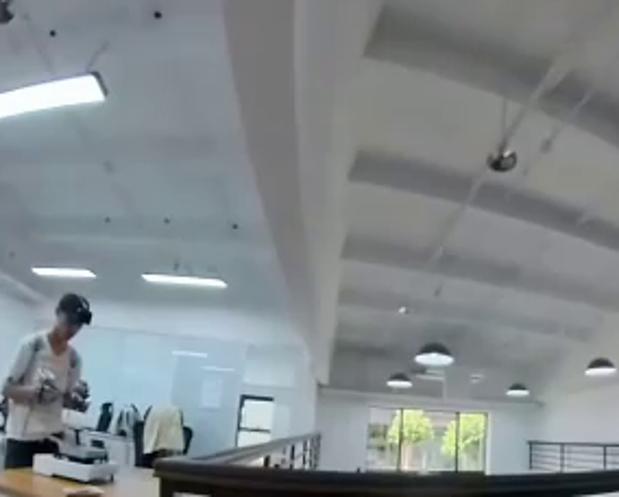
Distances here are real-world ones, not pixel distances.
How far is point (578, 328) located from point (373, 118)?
5.378 m

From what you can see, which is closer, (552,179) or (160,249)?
(552,179)

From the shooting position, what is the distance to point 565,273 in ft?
13.503

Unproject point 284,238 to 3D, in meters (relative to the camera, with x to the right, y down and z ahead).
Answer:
(-0.145, -0.057, 2.064)

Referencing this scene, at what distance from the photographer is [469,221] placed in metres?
3.862

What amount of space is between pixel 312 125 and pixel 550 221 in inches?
126.38

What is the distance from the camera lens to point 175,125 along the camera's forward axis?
3.569 metres

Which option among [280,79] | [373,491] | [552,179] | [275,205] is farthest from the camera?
[552,179]

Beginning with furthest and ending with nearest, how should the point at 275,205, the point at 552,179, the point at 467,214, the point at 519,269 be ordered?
the point at 519,269, the point at 467,214, the point at 552,179, the point at 275,205

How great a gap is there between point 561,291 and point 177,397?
6.230 metres

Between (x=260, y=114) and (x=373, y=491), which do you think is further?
(x=260, y=114)

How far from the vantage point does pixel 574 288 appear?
13.786ft

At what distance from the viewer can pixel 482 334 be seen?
5669 mm

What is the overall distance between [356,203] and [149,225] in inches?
123.27

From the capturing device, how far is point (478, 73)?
7.433 ft

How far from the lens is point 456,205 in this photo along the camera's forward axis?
3.701 meters

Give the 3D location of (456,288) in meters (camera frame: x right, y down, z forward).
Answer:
(2.274, 0.553, 4.891)

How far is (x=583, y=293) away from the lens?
4161 mm

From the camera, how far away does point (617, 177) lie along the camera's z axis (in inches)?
101.84

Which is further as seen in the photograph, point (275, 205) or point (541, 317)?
point (541, 317)

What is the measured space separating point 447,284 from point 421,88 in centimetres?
314.7

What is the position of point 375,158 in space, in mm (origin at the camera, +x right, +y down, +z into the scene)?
(650, -963, 3584)

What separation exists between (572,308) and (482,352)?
2.042m
